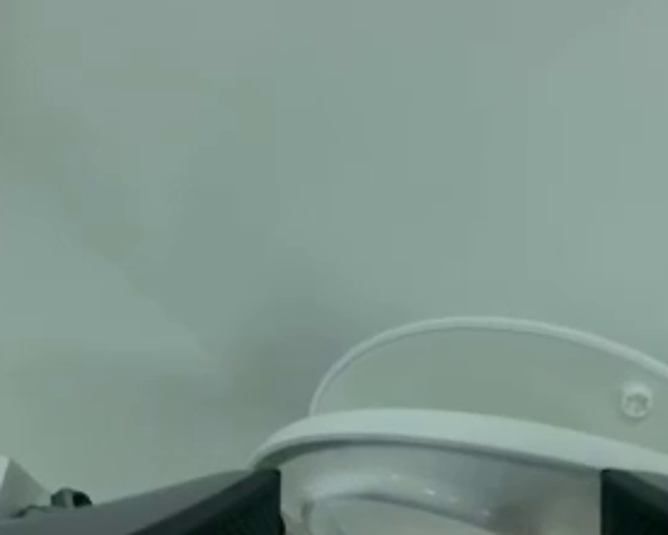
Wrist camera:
what depth is the spot at pixel 582,306 at
[cm] Tell me briefly. -> Close to 41.9cm.
Does this frame include the lid? Return a boolean. -> true
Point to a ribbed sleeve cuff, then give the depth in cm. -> This image doesn't seem to have a ribbed sleeve cuff in it.
Depth to the spot at pixel 611,35, please. [cm] Tell me briefly. -> Somewhere near 26.9cm.
